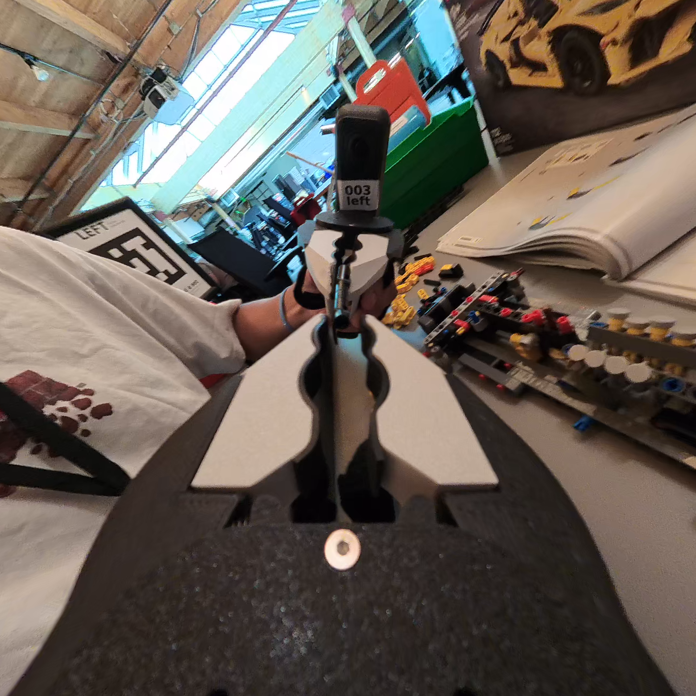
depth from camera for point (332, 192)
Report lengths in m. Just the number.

1.432

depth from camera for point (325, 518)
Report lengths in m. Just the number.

0.199

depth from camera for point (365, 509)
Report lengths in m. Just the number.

0.195

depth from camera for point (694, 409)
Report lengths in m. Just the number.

0.117

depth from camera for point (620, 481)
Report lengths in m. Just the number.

0.128

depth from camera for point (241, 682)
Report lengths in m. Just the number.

0.037

